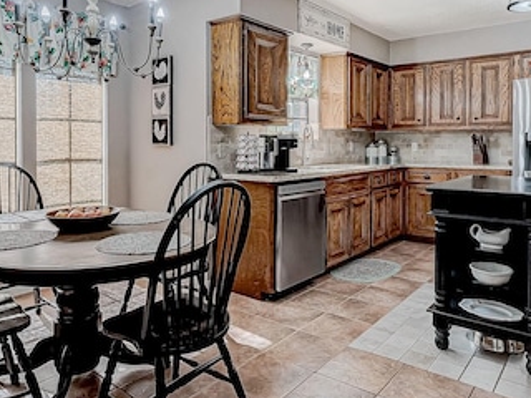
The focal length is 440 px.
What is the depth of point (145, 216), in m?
2.492
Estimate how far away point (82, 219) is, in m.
2.209
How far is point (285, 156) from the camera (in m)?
4.039
